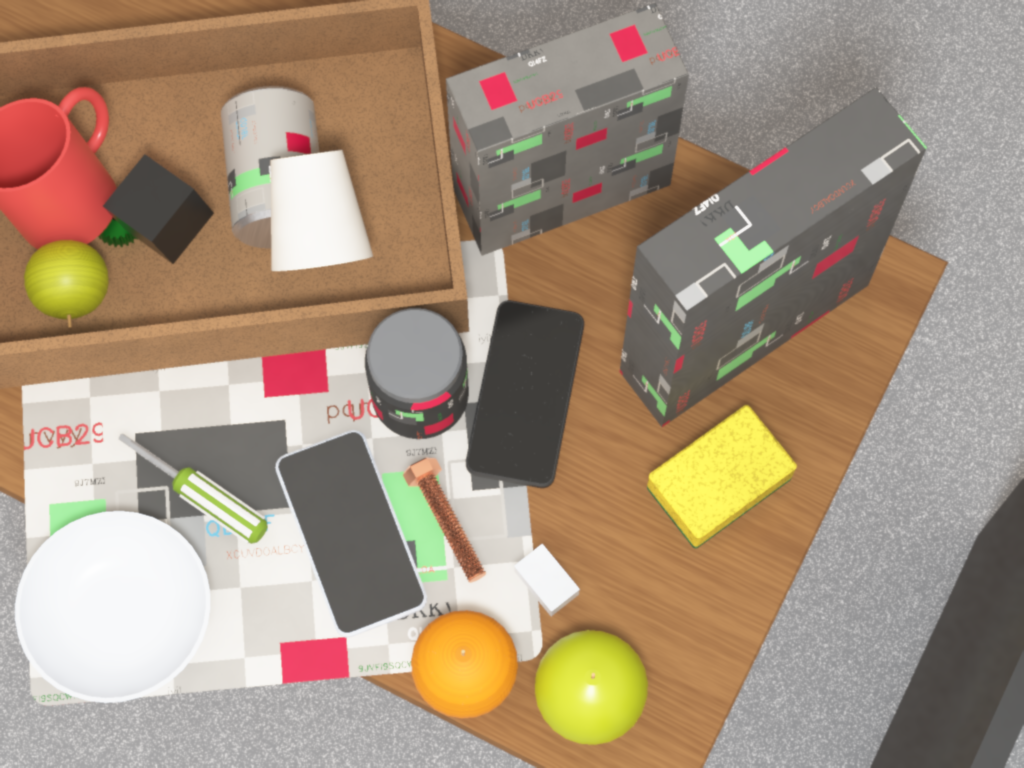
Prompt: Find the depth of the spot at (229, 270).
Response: 178 centimetres

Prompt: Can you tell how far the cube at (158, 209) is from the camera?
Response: 171 centimetres

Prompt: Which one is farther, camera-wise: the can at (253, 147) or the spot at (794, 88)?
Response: the spot at (794, 88)

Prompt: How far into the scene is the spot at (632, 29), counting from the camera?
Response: 162 centimetres

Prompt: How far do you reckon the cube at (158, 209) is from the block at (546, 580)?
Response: 41 centimetres

